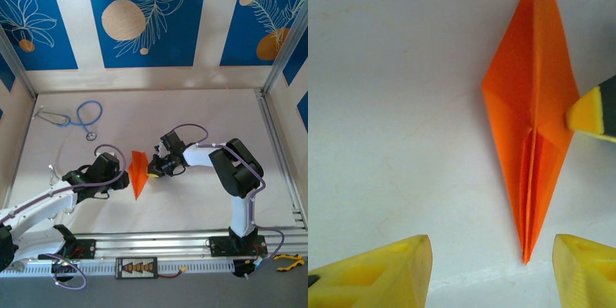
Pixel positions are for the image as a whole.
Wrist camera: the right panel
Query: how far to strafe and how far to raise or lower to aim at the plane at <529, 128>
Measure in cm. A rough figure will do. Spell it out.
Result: right: three centimetres / up: one centimetre
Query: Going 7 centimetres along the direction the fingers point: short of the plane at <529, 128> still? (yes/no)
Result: yes
